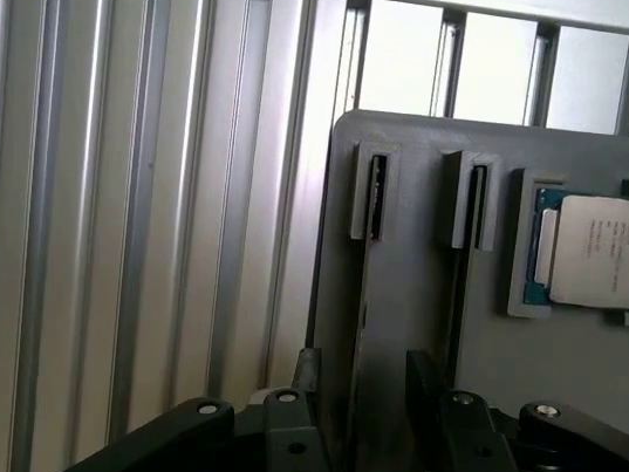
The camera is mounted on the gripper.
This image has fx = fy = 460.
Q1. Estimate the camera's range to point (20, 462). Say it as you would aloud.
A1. twenty centimetres

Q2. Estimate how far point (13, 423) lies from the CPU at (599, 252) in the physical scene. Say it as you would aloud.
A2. twenty-five centimetres

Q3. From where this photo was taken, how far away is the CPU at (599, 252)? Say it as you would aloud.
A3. seventeen centimetres

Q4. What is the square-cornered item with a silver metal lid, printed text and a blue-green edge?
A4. A computer processor (CPU)

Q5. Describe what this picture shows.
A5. A robot gripper's black fingers reach toward a dark grey fixture with narrow slots and a computer processor on it, set on a ridged silver metal surface.

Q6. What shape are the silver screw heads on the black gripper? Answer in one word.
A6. Round

